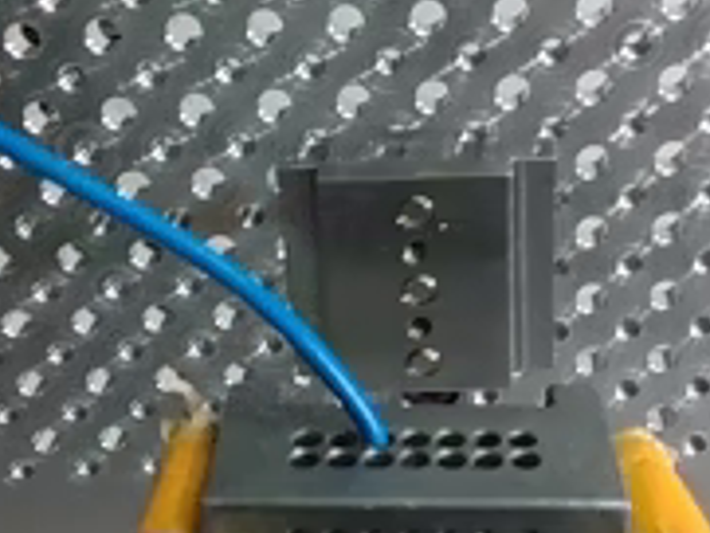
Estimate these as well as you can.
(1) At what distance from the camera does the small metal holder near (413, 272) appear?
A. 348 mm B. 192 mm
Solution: B. 192 mm
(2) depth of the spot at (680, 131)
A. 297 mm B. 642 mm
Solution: A. 297 mm
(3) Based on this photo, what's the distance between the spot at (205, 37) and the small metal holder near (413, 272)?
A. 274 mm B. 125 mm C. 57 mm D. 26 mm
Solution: B. 125 mm
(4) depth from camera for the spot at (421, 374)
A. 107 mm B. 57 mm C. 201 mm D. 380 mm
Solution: C. 201 mm
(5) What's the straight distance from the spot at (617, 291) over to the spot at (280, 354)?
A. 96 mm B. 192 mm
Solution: A. 96 mm
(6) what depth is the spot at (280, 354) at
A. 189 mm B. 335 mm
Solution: B. 335 mm
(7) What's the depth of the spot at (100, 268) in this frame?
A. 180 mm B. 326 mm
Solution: B. 326 mm
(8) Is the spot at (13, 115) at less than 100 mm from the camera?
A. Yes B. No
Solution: B. No
